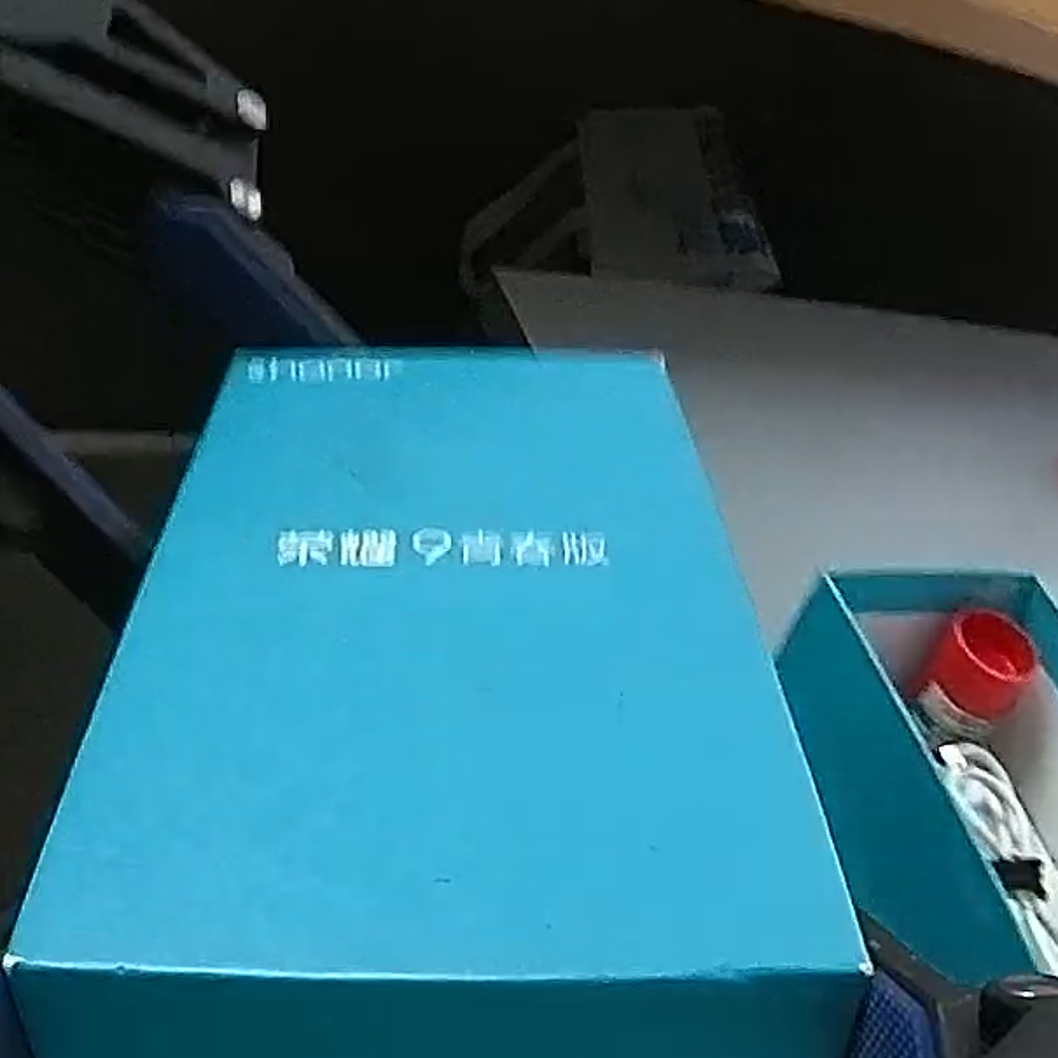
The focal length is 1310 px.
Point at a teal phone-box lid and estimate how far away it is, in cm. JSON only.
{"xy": [441, 925], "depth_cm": 11.4}
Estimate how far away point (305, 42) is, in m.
1.015
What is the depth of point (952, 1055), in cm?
9.2
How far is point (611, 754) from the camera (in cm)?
13.4
